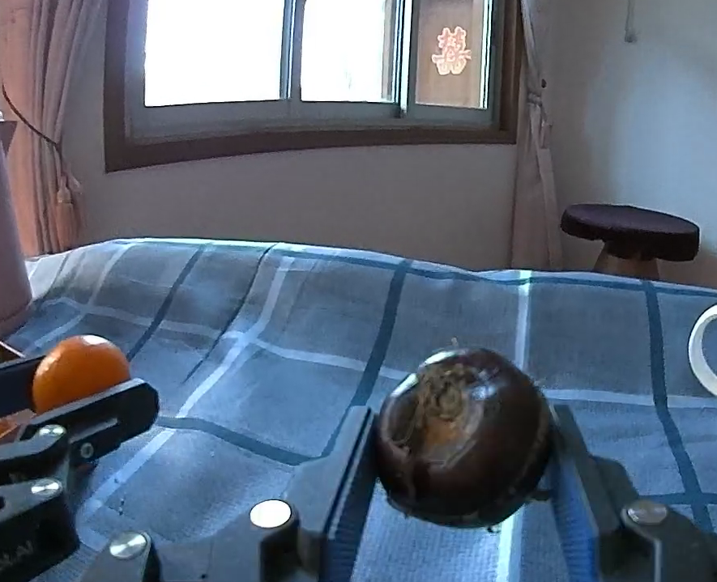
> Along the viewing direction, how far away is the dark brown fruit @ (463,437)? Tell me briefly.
Somewhere near 0.10 metres.
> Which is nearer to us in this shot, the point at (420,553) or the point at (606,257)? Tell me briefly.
The closer one is the point at (420,553).
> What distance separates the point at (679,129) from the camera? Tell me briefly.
Maybe 1.90 metres.
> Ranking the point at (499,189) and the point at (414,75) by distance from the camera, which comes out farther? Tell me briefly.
Farther: the point at (499,189)
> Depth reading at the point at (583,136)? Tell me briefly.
That's 2.30 metres.
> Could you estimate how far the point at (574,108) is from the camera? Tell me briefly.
Estimated at 2.30 metres.
